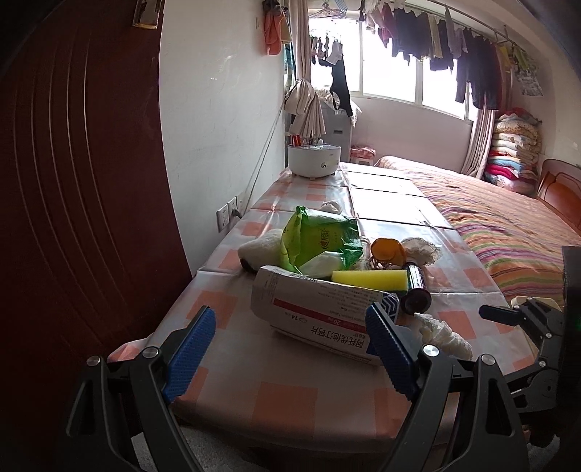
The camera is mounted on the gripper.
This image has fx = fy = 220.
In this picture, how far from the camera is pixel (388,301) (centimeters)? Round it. 21 centimeters.
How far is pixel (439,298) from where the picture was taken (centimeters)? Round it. 28 centimeters.
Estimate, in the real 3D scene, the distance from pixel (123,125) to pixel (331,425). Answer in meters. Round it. 0.40 meters.
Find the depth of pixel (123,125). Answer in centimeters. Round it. 19 centimeters.
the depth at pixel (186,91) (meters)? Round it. 0.47 meters.
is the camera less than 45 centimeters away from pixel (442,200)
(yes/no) No.
